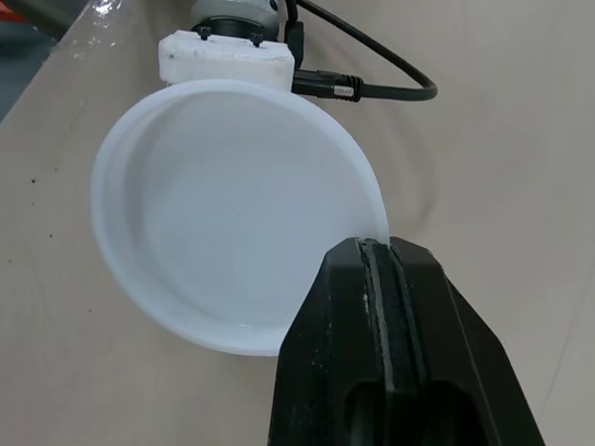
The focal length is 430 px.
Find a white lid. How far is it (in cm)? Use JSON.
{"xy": [228, 183], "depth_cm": 10.7}
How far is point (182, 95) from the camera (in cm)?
9.3
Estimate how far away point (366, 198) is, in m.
0.098
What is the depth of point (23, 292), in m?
0.216
